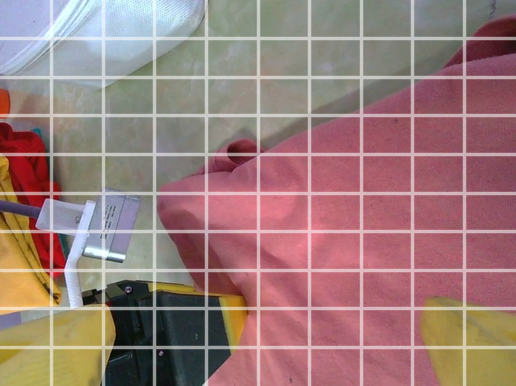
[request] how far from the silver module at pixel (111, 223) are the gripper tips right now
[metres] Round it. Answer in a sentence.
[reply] The separation between the fingertips and the silver module at pixel (111, 223) measures 0.12 m.
